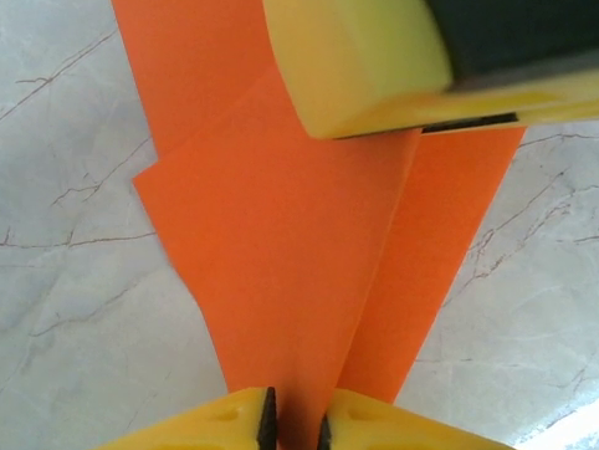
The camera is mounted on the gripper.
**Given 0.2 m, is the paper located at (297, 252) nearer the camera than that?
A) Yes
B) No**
A

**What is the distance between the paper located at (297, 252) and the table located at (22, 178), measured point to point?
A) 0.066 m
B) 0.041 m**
A

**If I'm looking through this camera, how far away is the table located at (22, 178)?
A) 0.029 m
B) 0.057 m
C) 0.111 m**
C

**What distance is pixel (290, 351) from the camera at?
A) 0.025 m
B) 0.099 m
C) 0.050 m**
B

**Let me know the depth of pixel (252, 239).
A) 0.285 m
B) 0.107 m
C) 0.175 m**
B

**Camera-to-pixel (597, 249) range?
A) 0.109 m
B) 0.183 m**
A

